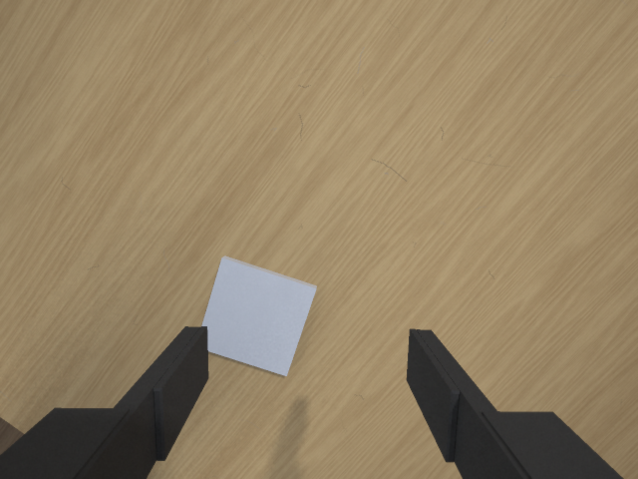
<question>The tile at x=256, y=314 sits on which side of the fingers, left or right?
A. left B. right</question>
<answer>A. left</answer>
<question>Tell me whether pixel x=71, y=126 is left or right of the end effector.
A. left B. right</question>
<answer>A. left</answer>
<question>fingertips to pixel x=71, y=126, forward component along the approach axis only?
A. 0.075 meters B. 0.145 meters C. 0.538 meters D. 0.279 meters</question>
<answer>B. 0.145 meters</answer>
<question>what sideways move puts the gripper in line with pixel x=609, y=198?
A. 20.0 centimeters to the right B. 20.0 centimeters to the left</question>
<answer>A. 20.0 centimeters to the right</answer>
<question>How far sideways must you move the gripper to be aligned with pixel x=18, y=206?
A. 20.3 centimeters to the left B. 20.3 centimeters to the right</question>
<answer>A. 20.3 centimeters to the left</answer>
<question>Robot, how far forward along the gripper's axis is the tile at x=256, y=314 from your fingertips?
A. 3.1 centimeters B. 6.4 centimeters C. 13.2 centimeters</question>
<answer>C. 13.2 centimeters</answer>
